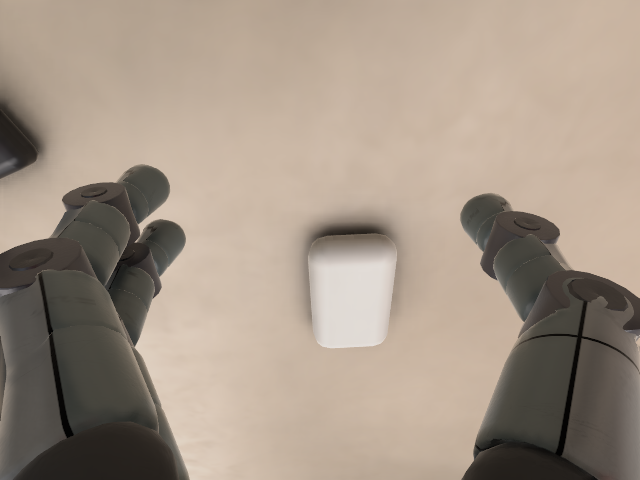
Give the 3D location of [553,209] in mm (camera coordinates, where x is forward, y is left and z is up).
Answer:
(240, -172, 22)

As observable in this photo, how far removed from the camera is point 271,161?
21.1cm

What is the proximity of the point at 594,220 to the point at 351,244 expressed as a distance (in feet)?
0.616

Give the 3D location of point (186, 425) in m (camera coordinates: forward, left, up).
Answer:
(0.392, 0.160, -0.223)

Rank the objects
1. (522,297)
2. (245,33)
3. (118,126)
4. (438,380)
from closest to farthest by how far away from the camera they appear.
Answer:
(522,297), (245,33), (118,126), (438,380)

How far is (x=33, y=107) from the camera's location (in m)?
0.188

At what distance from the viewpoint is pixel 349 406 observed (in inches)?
15.02

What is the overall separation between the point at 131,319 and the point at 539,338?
101 millimetres

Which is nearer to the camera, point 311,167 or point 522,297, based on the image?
point 522,297

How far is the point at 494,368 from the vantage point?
350mm

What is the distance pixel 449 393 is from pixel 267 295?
0.251 meters

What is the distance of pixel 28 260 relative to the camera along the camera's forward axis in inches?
2.62

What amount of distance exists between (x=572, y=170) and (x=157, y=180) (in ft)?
0.837

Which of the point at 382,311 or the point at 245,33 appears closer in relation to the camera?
the point at 245,33

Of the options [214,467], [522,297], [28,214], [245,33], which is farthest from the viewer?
[214,467]

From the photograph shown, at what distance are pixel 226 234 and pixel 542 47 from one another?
226 mm

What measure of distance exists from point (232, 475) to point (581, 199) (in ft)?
1.785

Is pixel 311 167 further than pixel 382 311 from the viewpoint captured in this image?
No

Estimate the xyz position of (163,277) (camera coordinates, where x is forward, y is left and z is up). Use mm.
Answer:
(262, 126, -30)

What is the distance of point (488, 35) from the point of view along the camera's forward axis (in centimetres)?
17.6

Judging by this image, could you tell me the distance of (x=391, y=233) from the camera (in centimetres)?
24.6

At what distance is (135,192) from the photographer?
103 mm

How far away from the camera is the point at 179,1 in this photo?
0.163 meters
